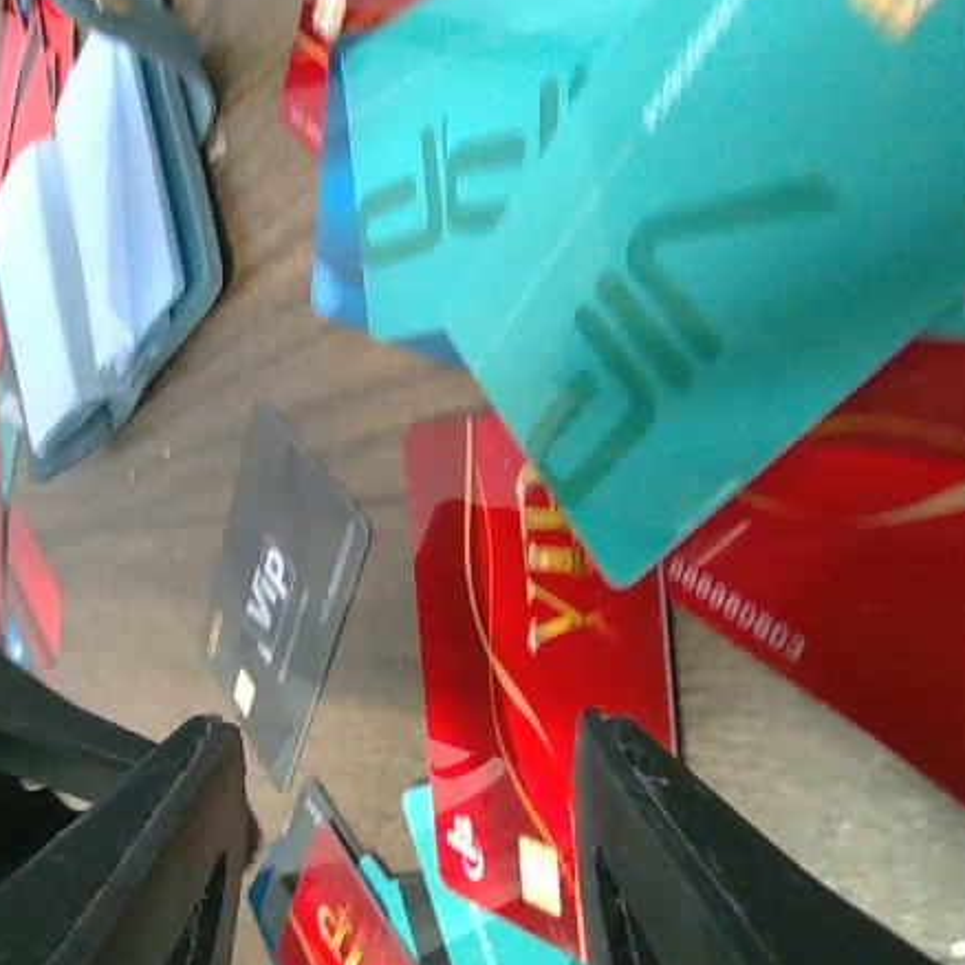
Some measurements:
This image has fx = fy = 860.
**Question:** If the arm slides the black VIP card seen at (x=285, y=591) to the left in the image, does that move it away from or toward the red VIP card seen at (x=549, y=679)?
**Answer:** away from

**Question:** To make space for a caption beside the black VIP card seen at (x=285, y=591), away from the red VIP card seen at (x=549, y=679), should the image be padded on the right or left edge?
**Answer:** left

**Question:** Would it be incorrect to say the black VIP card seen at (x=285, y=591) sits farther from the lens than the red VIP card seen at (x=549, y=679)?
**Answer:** no

